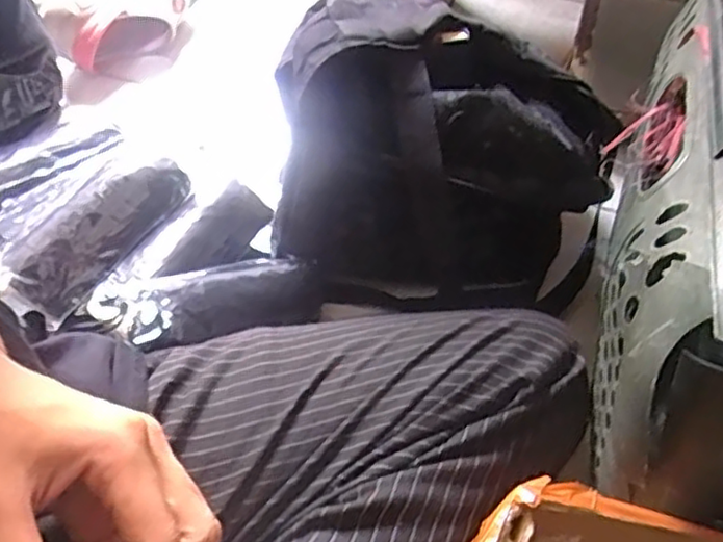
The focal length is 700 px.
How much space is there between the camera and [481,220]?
1.891 feet

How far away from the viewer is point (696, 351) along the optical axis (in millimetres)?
330

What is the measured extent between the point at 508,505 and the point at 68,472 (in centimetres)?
21.8

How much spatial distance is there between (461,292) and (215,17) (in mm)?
1185

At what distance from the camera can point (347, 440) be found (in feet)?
1.472

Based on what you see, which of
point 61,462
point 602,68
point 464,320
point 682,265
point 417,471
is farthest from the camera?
point 602,68

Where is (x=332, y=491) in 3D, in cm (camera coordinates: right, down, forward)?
(-1.7, 13.4, 43.4)

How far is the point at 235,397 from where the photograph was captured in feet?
1.522

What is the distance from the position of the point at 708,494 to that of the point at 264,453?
0.259 m

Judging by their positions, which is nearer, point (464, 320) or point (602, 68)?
point (464, 320)

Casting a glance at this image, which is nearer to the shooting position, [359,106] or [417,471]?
[417,471]

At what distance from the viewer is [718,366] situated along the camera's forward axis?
32.3cm

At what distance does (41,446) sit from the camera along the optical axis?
25.0 centimetres

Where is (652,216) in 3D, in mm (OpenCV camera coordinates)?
(151, -28, 357)

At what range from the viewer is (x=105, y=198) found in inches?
22.74

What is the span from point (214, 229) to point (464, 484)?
30.3cm

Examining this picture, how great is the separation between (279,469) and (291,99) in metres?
0.276

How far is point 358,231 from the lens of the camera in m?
0.594

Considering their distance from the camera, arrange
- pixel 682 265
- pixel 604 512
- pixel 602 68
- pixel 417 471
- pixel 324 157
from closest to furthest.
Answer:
pixel 682 265 < pixel 604 512 < pixel 417 471 < pixel 324 157 < pixel 602 68

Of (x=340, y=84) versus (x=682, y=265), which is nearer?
(x=682, y=265)

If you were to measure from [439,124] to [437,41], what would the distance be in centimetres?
7.3

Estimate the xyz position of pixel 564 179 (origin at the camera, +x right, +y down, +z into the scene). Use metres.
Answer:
(0.156, -0.070, 0.532)

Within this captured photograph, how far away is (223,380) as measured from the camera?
0.472 metres
